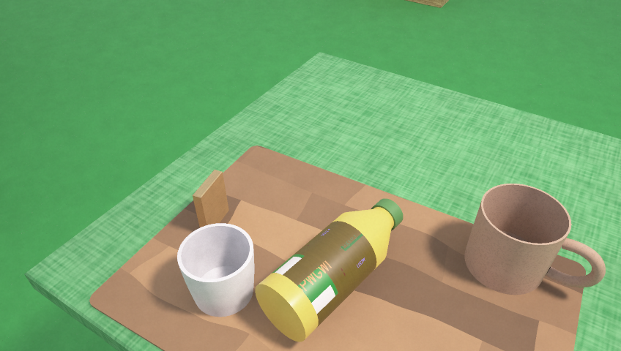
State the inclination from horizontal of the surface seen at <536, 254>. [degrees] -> 90
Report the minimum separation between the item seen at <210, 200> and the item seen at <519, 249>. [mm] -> 247
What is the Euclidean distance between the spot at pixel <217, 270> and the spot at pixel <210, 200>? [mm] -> 69
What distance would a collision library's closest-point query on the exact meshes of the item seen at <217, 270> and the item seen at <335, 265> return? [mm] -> 9
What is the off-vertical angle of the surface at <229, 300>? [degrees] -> 5
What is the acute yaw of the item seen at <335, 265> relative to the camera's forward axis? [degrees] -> 42
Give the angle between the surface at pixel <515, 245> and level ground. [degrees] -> 90
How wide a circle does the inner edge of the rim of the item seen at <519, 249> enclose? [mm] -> 71
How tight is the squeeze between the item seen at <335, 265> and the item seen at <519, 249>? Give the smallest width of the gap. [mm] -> 64
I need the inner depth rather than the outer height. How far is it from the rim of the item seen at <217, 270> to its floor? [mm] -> 52
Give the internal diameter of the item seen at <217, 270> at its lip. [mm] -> 57
